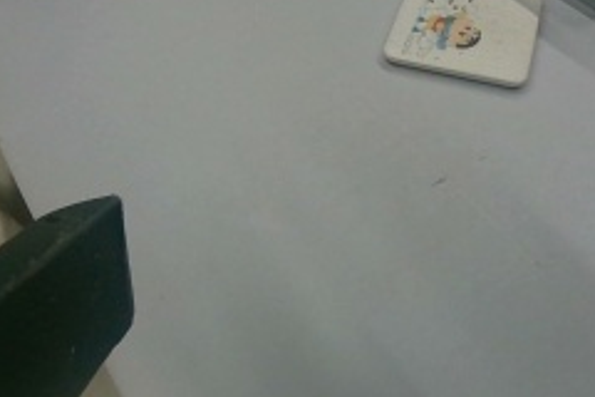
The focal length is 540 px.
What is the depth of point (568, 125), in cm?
19.9
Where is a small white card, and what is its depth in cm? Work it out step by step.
Pixel: (464, 31)
Opposite edges: (399, 14), (533, 42)
Size in the image = √((533 - 399)² + (42 - 14)²) = 137 px
Real size ≈ 5.6 cm
Distance from the camera = focal length · real size / size in the image = 540 · 5.6 / 137 = 22.1 cm
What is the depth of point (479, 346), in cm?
15.8
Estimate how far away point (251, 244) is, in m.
0.179
